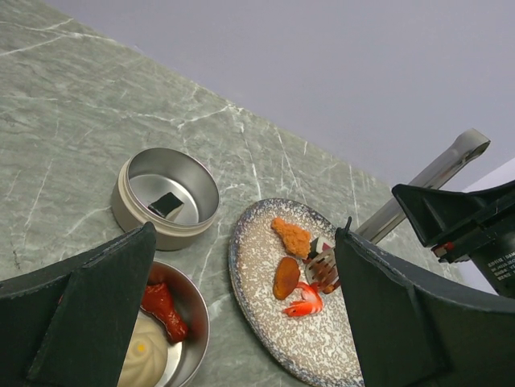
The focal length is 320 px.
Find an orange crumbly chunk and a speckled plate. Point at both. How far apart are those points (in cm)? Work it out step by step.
Orange crumbly chunk: pixel (295, 238), depth ~ 44.8 cm
Speckled plate: pixel (314, 346), depth ~ 38.2 cm
Difference across the image ~ 12.4 cm
Depth difference = 44.8 - 38.2 = 6.6 cm
Total distance = sqrt(difference across the image**2 + depth difference**2) = sqrt(12.4**2 + 6.6**2) = 14.0 cm
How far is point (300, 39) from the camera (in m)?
0.585
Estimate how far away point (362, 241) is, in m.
0.120
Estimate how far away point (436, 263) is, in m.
0.759
